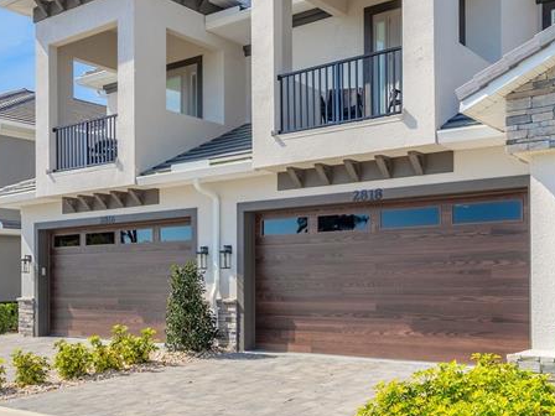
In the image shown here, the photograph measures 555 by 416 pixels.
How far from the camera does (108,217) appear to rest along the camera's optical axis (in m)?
14.9

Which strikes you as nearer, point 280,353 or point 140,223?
point 280,353

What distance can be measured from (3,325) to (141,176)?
737cm

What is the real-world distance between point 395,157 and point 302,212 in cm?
222

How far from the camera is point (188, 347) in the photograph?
39.2 ft

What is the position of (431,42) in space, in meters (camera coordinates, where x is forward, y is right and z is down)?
(9.61, 2.21, -2.36)

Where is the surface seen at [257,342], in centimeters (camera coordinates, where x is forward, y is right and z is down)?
(1234, -36, 243)

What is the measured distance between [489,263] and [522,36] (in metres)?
4.78

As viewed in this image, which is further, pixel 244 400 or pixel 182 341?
pixel 182 341

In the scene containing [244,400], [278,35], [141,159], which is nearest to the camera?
[244,400]

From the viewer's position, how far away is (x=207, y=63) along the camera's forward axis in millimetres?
16138

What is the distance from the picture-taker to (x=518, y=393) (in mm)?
5538

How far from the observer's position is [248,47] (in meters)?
15.9

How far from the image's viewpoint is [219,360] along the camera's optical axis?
444 inches

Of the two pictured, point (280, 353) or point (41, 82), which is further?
point (41, 82)

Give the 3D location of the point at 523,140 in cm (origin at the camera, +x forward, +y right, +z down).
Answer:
(780, 287, -79)

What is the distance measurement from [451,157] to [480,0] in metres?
3.57

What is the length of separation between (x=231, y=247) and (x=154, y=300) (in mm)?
2621

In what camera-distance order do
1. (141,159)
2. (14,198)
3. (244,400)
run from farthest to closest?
(14,198) > (141,159) > (244,400)

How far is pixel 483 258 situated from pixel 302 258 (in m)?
3.31

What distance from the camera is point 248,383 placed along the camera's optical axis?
366 inches

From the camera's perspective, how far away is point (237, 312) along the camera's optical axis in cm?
1230

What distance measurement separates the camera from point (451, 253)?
10.0 m
